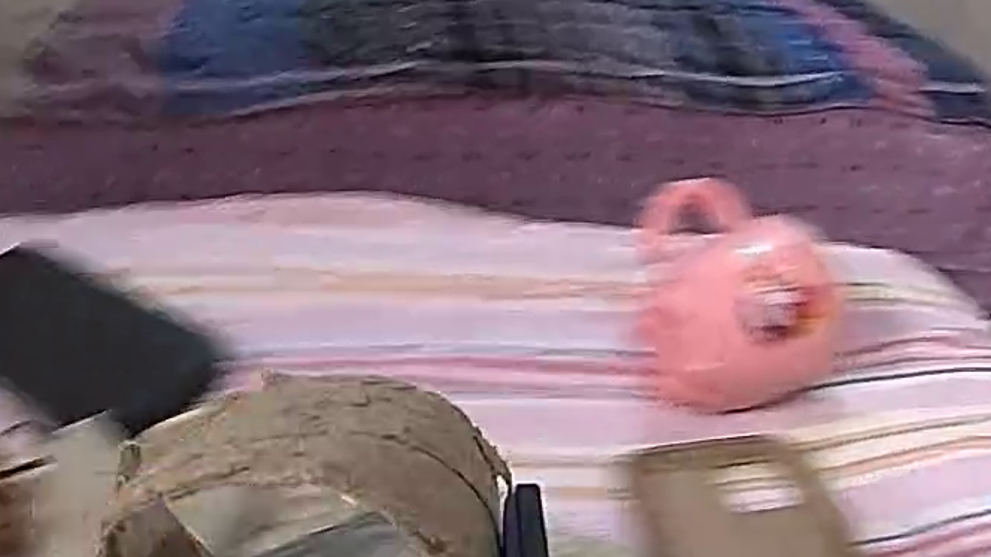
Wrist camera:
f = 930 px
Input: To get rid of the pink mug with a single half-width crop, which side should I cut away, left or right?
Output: Right
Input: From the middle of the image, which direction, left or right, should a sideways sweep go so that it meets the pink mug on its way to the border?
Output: Right
